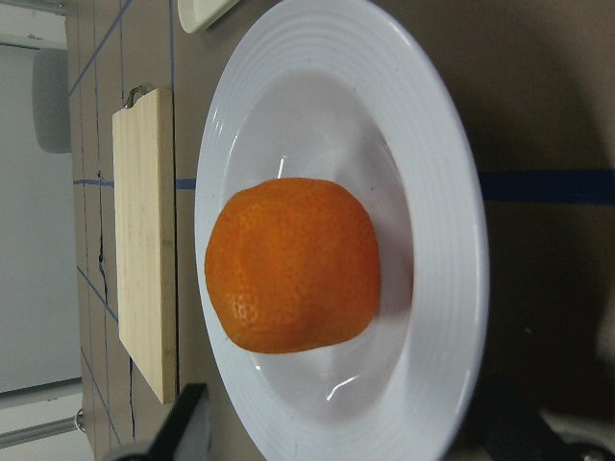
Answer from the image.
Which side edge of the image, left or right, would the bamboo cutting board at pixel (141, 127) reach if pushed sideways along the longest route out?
Right
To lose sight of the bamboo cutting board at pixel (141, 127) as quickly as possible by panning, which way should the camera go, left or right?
Right
